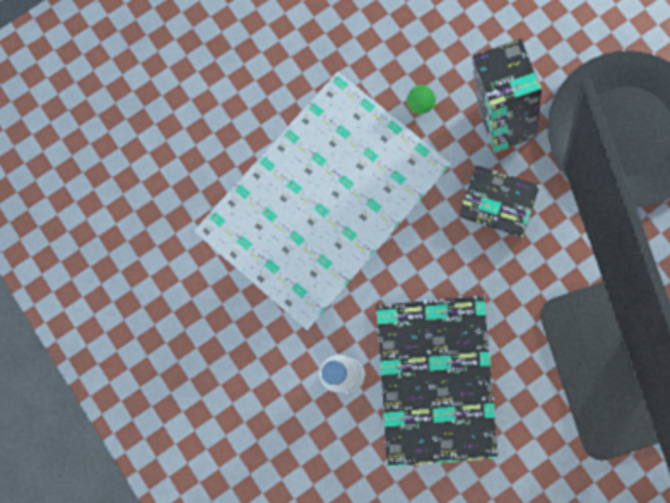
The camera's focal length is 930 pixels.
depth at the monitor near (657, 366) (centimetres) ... 90.1
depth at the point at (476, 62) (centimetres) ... 107.6
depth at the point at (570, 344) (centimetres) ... 119.0
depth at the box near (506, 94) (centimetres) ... 106.3
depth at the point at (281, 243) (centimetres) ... 129.4
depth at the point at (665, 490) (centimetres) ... 114.9
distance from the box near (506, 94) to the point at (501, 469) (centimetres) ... 48.3
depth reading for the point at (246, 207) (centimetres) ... 131.1
